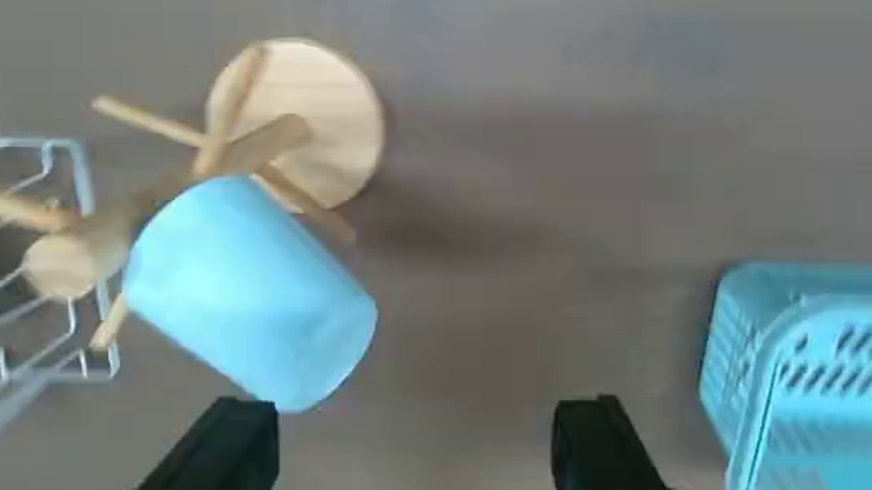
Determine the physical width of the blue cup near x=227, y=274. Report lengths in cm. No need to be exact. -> 7 cm
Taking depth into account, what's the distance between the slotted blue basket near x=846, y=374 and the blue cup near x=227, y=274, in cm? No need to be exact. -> 61 cm
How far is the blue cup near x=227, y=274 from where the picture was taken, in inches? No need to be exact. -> 10 in
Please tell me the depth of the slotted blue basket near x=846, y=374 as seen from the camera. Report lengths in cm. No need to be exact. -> 63 cm
